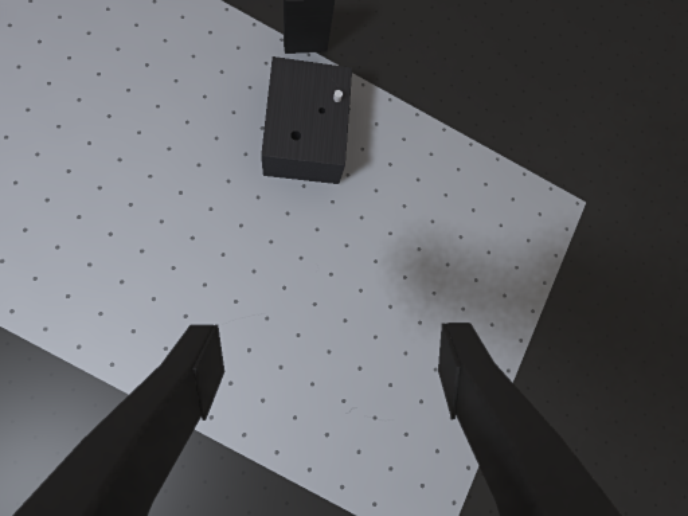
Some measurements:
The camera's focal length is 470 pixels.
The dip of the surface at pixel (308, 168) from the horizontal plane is 90°.
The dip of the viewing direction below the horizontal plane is 76°.
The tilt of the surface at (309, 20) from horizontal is 90°.
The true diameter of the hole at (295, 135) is 0.3 in.
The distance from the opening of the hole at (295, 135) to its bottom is 0.4 in.
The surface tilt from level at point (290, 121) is 0°.
